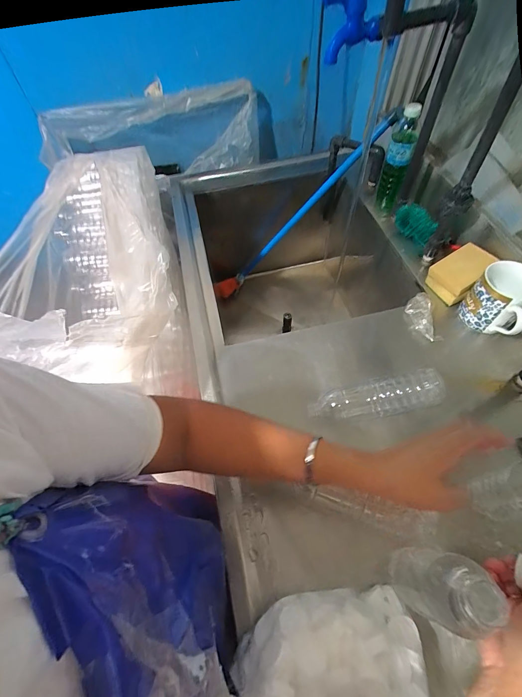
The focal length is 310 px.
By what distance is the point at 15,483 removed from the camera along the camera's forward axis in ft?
0.579

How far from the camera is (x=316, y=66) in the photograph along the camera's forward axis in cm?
84.0

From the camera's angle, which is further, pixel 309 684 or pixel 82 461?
pixel 309 684

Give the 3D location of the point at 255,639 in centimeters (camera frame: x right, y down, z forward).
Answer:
(-0.6, 31.6, 33.9)

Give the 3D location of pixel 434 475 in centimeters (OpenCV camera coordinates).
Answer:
(16.7, 12.3, 30.1)

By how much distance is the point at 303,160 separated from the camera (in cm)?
101.2

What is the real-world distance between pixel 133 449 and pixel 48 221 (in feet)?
1.782

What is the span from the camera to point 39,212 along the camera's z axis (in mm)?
593

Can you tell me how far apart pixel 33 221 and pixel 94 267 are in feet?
0.579

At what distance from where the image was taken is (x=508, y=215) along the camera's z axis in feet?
1.997

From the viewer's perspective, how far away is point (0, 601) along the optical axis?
14.7 centimetres

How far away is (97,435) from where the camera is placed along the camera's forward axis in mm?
242

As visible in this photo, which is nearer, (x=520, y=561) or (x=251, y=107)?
(x=520, y=561)

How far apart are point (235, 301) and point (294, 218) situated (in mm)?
360

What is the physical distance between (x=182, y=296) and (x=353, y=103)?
2.683 ft

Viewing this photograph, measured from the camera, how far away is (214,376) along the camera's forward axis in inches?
22.88

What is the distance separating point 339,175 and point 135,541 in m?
0.929

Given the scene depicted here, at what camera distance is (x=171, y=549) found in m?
0.255

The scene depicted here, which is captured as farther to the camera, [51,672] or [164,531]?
[164,531]

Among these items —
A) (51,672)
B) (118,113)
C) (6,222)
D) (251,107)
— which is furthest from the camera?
(6,222)

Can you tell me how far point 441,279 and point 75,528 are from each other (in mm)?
664

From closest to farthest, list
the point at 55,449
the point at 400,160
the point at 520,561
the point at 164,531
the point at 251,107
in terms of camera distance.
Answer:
1. the point at 55,449
2. the point at 164,531
3. the point at 520,561
4. the point at 400,160
5. the point at 251,107

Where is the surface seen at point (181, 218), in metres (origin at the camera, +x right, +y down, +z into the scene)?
(-0.202, -0.329, 0.793)
